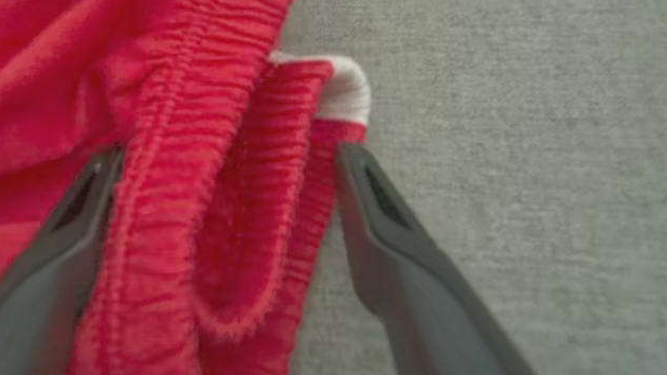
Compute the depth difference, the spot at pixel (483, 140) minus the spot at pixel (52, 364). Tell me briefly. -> by 5.2 cm
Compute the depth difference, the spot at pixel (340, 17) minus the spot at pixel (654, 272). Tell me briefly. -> by 3.1 cm
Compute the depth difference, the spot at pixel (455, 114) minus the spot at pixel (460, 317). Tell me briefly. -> by 4.8 cm
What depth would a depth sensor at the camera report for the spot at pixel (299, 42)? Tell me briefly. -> Estimated at 13.4 cm.
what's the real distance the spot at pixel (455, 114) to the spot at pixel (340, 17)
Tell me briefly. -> Just about 4.1 cm.
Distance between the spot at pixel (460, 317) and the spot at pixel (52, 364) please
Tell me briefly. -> Straight line: 5.5 cm.
